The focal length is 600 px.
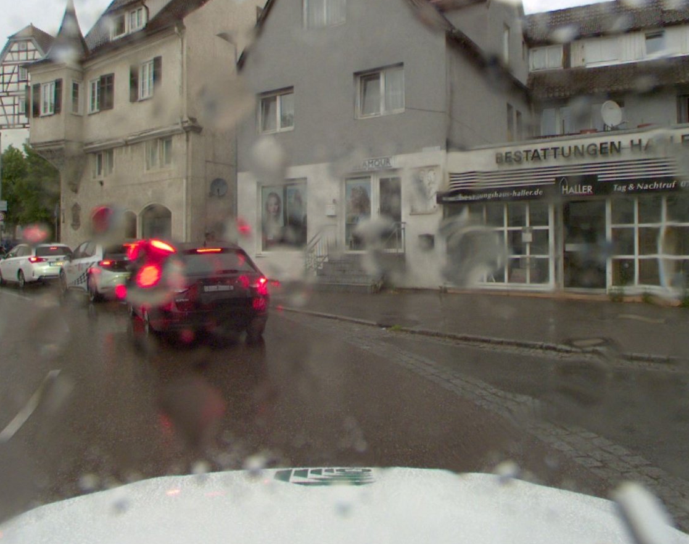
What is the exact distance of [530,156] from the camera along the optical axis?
14631 millimetres

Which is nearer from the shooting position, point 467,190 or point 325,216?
point 467,190

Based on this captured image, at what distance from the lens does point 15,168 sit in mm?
42233

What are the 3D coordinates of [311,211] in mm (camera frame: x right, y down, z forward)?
(-1047, -1849, 18294)

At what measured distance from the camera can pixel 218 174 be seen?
901 inches

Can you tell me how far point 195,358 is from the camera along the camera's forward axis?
8.09m

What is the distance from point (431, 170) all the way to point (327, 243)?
385 centimetres

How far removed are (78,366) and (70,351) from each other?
0.98 m

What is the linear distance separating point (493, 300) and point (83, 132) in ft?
66.2

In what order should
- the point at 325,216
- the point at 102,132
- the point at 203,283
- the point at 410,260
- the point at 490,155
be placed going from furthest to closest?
the point at 102,132
the point at 325,216
the point at 410,260
the point at 490,155
the point at 203,283

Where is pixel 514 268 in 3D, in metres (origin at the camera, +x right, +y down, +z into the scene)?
(4.20, -0.11, 15.18)

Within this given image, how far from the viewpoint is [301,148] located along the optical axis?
18.5 meters

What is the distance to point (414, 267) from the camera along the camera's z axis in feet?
53.9

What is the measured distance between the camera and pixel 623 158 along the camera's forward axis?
13.5 m

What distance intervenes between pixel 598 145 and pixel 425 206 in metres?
4.45

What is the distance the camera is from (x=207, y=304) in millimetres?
8207

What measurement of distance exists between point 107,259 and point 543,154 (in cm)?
1076

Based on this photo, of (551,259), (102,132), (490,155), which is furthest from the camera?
(102,132)

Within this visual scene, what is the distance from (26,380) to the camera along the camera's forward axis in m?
6.66

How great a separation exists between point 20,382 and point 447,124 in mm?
12334

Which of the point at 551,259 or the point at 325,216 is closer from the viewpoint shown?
the point at 551,259

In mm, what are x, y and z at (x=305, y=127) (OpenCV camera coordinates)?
(-1275, -4455, 18361)

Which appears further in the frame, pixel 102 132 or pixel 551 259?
pixel 102 132
